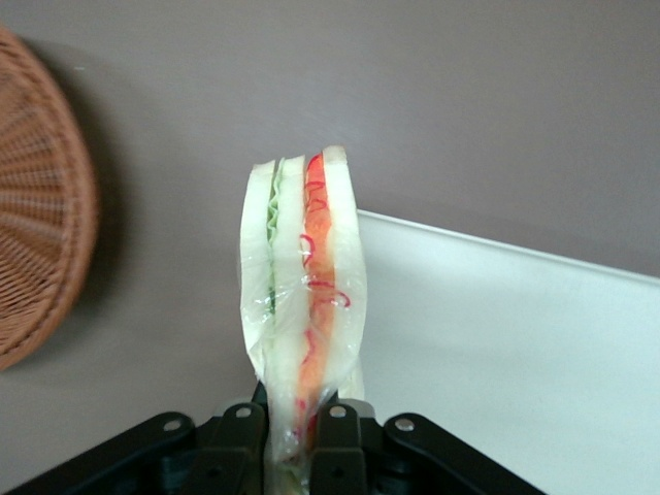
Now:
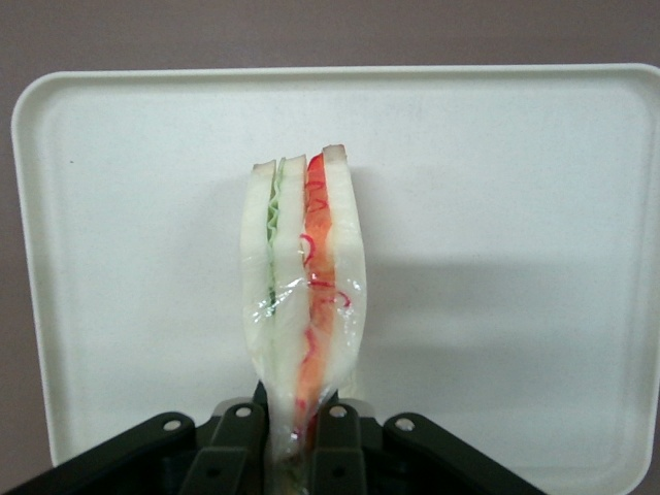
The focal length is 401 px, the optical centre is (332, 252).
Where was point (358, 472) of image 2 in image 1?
on the gripper
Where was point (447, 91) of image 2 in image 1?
[602, 276]
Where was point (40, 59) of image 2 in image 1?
hidden
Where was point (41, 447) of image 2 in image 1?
hidden
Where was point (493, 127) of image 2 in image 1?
[626, 307]
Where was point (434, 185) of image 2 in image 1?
[575, 334]
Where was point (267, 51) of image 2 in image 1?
[490, 221]
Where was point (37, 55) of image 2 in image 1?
hidden
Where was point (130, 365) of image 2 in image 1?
hidden
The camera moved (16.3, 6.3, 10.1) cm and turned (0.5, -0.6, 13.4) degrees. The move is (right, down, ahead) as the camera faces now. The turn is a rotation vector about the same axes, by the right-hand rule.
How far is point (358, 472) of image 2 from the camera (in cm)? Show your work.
Same point in image 1: it moves with the camera, so can't triangulate
Depth by eye ≈ 8.6 cm
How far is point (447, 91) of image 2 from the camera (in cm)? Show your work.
Same point in image 1: (602, 276)
Lens distortion: small
With the camera's turn undone = (602, 276) rotated by (-0.5, 0.6, -13.4) degrees = (607, 215)
Parallax in x = 607 − 447 = 160 px
Pixels from centre = 607 − 332 = 275 px
Depth = (focal length × move right − pixels from centre × move ahead) / parallax = (401 × 16.3 − 275 × 10.1) / 160 = (6536.3 − 2777.5) / 160 = 3758.8 / 160 = 23.5 cm
